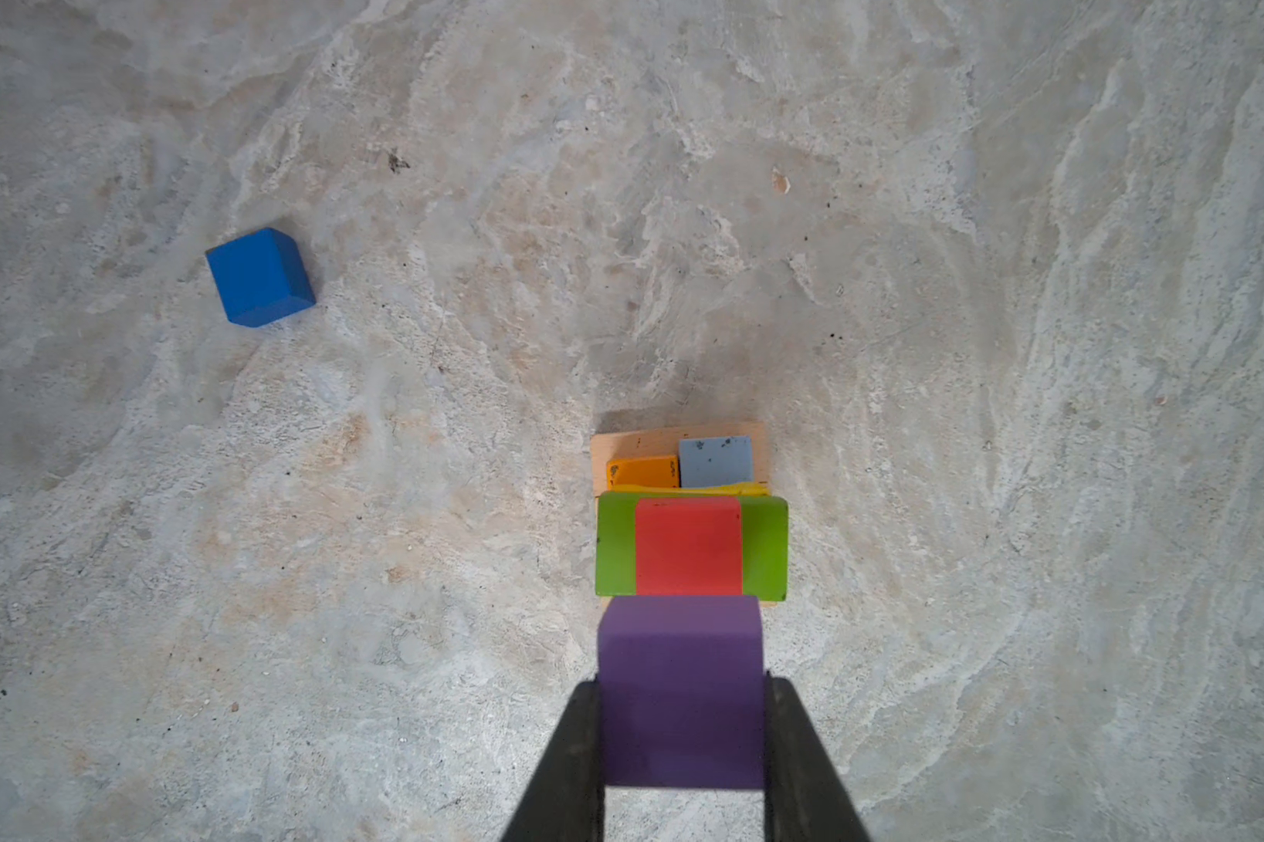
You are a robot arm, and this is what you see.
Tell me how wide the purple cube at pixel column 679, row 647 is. 2.8 cm.
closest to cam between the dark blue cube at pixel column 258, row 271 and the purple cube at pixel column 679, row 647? The purple cube.
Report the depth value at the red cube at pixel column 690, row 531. 14.7 cm.
